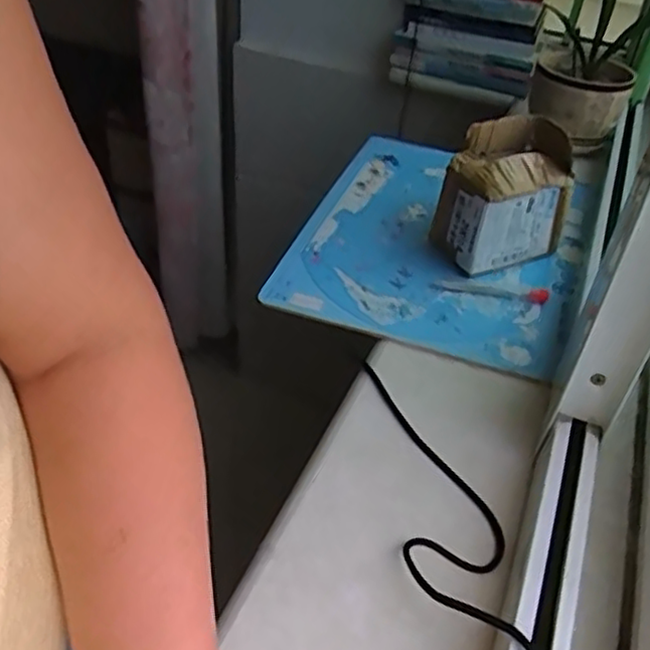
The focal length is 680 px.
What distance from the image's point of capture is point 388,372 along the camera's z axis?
557 millimetres

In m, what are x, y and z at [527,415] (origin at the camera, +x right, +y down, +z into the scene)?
(0.158, 0.070, 0.532)

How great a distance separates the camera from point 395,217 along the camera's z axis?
750mm

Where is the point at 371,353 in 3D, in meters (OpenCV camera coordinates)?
(0.040, 0.025, 0.583)

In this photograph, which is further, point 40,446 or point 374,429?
point 374,429

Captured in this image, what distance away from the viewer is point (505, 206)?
2.066 ft

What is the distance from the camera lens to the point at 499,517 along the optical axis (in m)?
0.46

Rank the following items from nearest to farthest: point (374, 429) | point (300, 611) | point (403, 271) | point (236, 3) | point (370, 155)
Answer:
point (300, 611) → point (374, 429) → point (403, 271) → point (370, 155) → point (236, 3)

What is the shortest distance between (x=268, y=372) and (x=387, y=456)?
1.05m

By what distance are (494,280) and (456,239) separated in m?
0.05

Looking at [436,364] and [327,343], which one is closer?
[436,364]

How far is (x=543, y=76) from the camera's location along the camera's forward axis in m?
0.84

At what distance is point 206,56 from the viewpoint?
49.53 inches

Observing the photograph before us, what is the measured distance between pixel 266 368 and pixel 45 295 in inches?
49.18

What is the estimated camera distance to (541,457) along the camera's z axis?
479 millimetres

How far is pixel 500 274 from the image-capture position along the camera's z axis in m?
0.67

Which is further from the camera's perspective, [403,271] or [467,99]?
[467,99]

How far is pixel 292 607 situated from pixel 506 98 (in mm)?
849

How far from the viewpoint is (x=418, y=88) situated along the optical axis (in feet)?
3.59

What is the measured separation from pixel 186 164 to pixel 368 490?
1051 mm

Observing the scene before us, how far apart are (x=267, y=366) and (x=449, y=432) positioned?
1.04 m

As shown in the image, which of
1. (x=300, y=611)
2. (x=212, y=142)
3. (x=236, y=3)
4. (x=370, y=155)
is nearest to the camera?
(x=300, y=611)

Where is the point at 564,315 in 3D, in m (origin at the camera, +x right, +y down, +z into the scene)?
(0.226, -0.009, 0.642)
